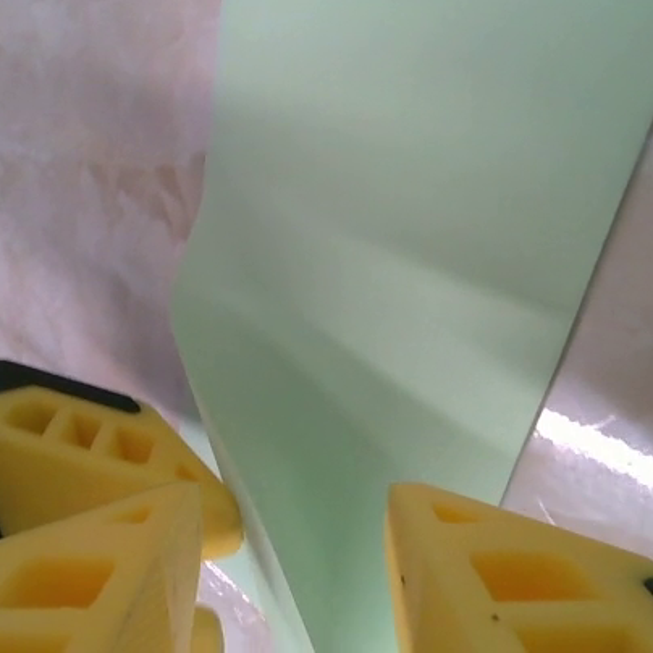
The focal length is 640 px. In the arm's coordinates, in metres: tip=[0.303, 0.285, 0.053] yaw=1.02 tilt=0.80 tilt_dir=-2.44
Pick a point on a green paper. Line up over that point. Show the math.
Green paper: at (450, 50)
Spot straight below the gripper: (448, 418)
Offset right in the picture ≈ -0.001 m
Offset up in the picture ≈ 0.067 m
Picture right, in the arm's axes = (cos(yaw), sin(yaw)) = (cos(1.02), sin(1.02)) = (0.523, 0.852)
Picture up, in the arm's axes = (-sin(yaw), cos(yaw)) = (-0.852, 0.523)
Move = offset right × picture right + offset up × picture up = -0.001 × (0.523, 0.852) + 0.067 × (-0.852, 0.523) = (-0.058, 0.034) m
New position = tip + move = (0.303, 0.285) + (-0.058, 0.034) = (0.245, 0.319) m
Length of the move = √((-0.058)² + 0.034²) = 0.067 m
Lined up already (within 0.02 m)? 0.067 ≥ 0.02, so no
